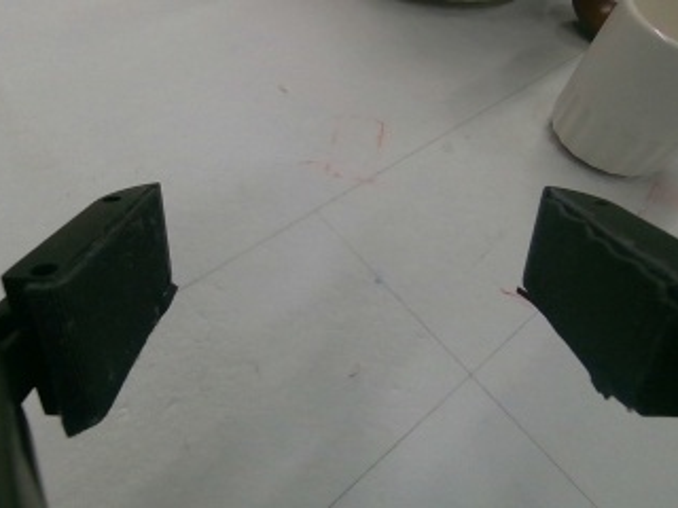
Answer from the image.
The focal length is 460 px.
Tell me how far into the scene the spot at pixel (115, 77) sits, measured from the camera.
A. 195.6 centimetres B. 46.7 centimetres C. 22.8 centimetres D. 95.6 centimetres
C

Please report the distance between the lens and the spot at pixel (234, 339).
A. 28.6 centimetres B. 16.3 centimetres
B

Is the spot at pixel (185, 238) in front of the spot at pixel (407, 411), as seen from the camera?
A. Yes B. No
B

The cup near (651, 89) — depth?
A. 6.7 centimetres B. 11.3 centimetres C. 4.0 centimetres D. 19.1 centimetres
D

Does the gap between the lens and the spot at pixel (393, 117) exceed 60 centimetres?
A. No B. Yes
A

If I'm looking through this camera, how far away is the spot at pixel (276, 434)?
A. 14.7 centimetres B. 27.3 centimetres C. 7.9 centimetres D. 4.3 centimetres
A

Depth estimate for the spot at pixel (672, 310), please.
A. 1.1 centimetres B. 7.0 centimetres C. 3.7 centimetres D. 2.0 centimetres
B

